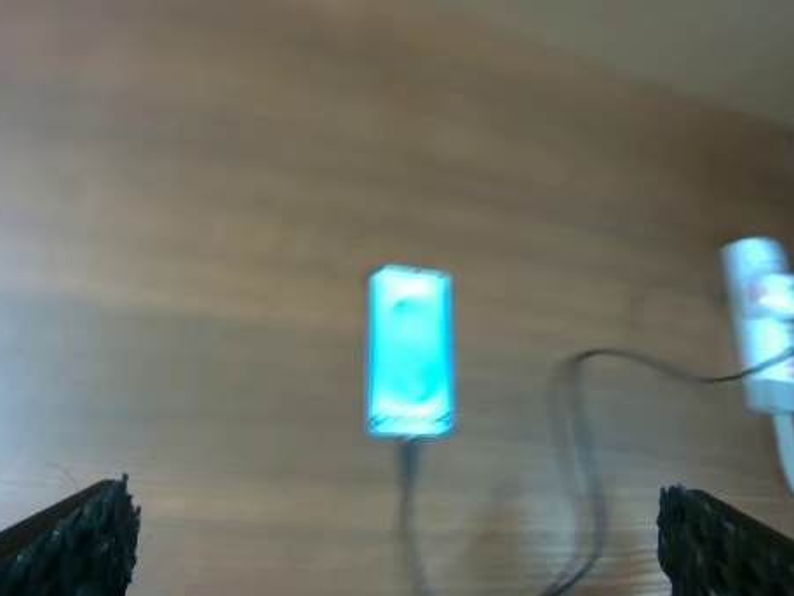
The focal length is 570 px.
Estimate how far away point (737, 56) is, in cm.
68.8
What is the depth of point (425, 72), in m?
0.600
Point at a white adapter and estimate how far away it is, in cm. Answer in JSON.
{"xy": [773, 302], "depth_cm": 60.9}
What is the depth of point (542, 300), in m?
0.564
